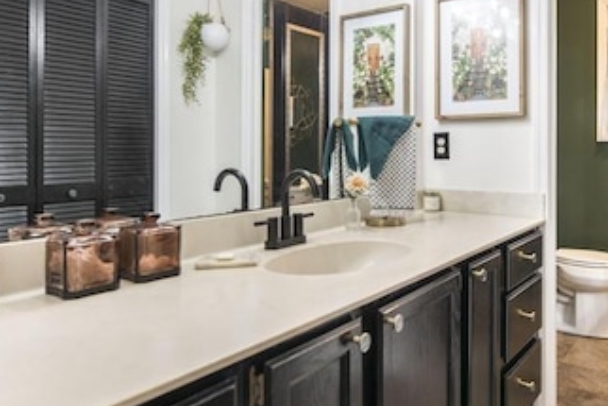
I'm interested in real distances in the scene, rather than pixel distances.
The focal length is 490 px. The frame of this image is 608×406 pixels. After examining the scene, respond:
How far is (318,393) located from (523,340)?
1.19 meters

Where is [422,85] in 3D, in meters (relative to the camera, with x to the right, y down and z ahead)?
(0.60, -0.59, 2.35)

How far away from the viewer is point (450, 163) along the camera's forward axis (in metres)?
2.34

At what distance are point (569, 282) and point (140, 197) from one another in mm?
2548

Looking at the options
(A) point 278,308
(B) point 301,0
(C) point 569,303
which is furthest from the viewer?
(C) point 569,303

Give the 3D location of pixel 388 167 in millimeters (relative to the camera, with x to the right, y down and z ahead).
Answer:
(405, -175, 2269)

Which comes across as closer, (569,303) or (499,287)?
(499,287)

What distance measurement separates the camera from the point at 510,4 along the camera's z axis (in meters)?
2.01

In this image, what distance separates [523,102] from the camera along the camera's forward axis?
203 cm

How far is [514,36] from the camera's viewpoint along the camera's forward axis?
202 centimetres

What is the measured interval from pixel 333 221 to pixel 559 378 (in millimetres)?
1487

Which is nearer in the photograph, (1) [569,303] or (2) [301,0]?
(2) [301,0]

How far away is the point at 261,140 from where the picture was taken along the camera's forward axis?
1751 mm

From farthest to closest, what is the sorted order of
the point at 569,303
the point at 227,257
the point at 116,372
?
the point at 569,303 → the point at 227,257 → the point at 116,372

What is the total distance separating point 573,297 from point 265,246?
227cm

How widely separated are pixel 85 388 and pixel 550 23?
7.02 ft

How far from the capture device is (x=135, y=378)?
757mm

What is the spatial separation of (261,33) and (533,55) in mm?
1205

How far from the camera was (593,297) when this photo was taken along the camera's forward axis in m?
2.86

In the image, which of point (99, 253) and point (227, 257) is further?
point (227, 257)

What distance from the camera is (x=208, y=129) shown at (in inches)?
61.1

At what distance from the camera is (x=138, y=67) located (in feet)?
4.49

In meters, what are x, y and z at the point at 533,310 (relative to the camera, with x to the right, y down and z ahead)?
(0.93, 0.43, 1.92)
